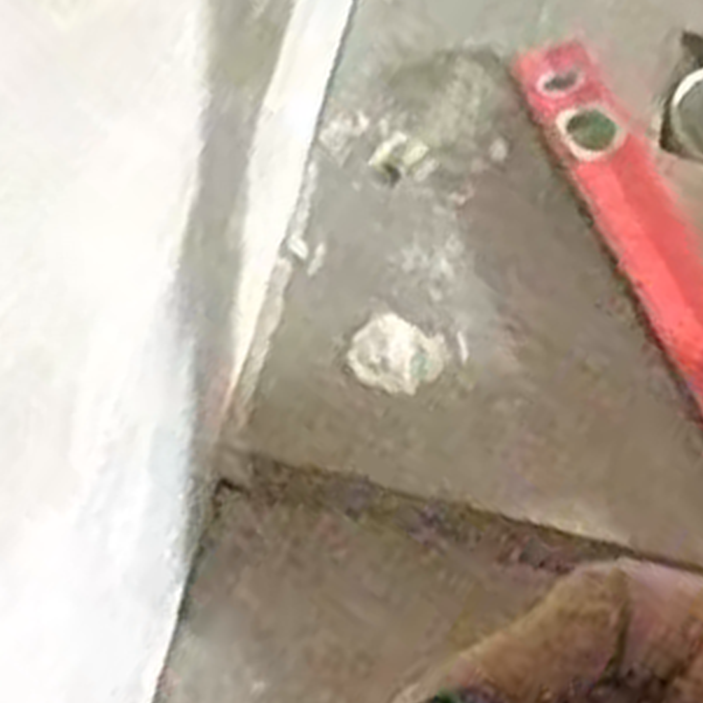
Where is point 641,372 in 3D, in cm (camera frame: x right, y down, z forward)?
(18.9, 1.4, 111.2)

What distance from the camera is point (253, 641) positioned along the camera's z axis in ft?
3.574

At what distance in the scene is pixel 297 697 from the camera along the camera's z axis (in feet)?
3.554

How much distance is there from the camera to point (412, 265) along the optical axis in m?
1.167

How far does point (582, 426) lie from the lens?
43.54 inches

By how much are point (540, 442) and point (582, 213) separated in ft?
0.546

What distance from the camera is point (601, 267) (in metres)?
1.135

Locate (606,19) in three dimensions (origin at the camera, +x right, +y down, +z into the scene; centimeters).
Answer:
(19.7, -25.6, 131.1)

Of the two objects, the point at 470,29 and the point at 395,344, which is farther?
the point at 470,29

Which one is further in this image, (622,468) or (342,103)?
(342,103)

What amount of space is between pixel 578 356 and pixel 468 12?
0.315 metres

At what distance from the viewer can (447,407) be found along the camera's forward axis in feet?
3.683

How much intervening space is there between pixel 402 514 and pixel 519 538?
0.250 feet

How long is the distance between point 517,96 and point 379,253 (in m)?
0.157

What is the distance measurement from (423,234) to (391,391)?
11.9 cm

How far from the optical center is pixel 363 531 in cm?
109.4

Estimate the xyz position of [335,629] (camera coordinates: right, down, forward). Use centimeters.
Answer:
(-1.0, 17.6, 108.7)

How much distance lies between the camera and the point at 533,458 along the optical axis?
1108 millimetres

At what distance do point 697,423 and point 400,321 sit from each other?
20.7 cm

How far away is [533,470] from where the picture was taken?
1107 millimetres

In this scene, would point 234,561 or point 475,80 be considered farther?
point 475,80
